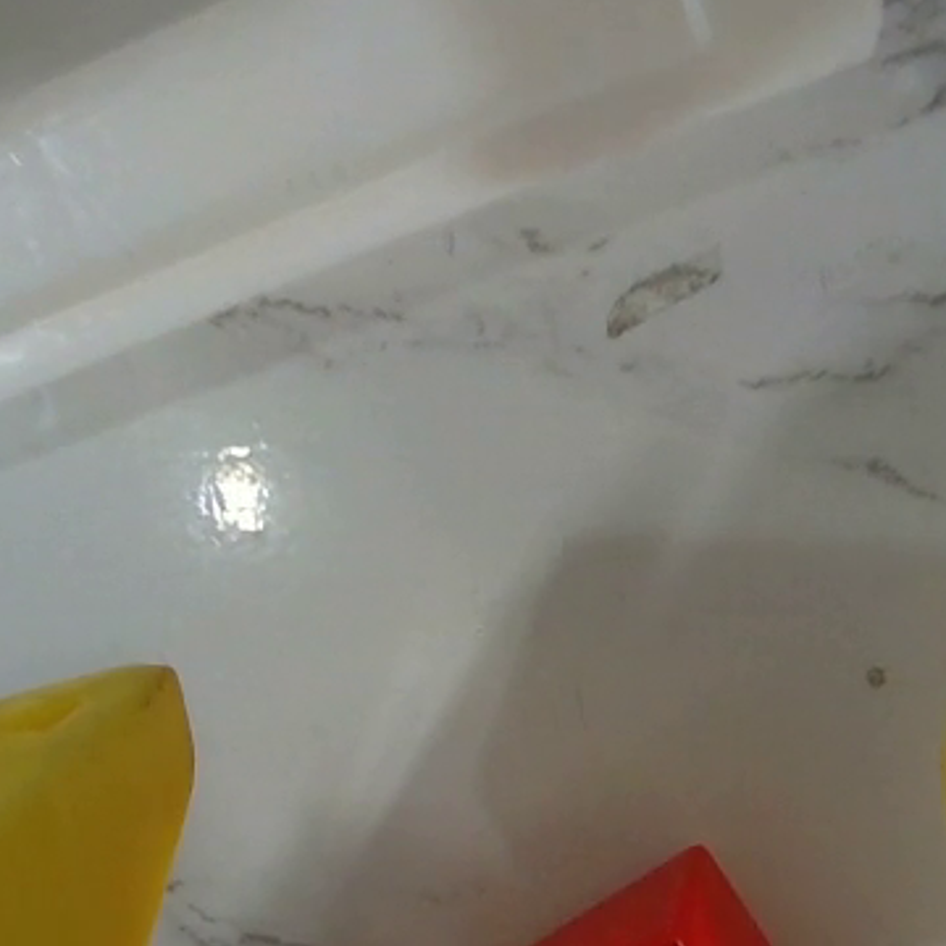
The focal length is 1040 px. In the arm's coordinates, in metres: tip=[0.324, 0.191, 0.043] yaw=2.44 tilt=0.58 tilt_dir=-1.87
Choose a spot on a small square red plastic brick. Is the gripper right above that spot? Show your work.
Small square red plastic brick: pixel (681, 905)
Spot straight below the gripper: (634, 657)
Error right in the picture ~ 0.006 m
Error up in the picture ~ -0.025 m
Picture right, in the arm's axes = (cos(yaw), sin(yaw)) = (cos(2.44), sin(2.44)) = (-0.764, 0.645)
Picture up, in the arm's axes = (-sin(yaw), cos(yaw)) = (-0.645, -0.764)
Move = error right * picture right + error up * picture up = 0.006 * (-0.764, 0.645) + (-0.025) * (-0.645, -0.764) = (0.012, 0.023) m
Target = tip + move = (0.324, 0.191) + (0.012, 0.023) = (0.336, 0.214) m
Distance to move = sqrt(0.012**2 + 0.023**2) = 0.026 m
Lined up (within 0.02 m)? 0.026 >= 0.02, so no
